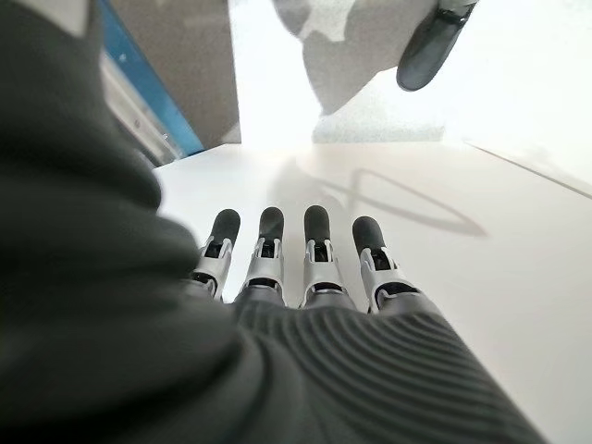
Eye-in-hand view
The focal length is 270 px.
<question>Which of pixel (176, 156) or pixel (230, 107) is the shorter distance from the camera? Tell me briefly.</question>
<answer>Looks like pixel (176, 156).</answer>
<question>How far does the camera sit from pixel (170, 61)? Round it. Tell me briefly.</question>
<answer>Looks like 22 inches.</answer>
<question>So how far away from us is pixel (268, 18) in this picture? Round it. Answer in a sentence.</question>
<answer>That's 19 inches.</answer>
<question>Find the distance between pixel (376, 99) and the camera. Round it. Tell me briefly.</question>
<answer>About 20 inches.</answer>
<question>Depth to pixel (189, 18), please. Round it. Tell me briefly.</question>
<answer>20 inches or so.</answer>
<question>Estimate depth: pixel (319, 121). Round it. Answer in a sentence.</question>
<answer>Pixel (319, 121) sits about 21 inches away.</answer>
